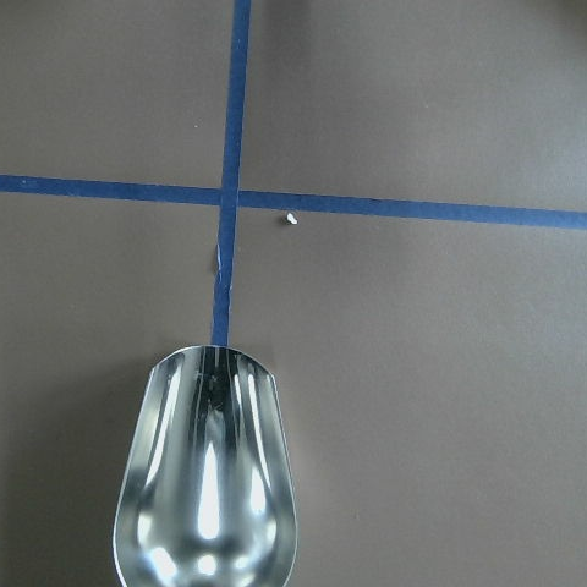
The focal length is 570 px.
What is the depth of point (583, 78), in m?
0.341
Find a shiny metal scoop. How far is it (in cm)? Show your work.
Pixel: (204, 510)
Opposite edges: (127, 466), (287, 466)
Apparent size = 287 - 127 = 160 px
True size ≈ 9.0 cm
Depth = focal length * true size / apparent size = 570 * 9.0 / 160 = 32.1 cm
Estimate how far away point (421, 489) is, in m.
0.338
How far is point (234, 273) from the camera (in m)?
0.338
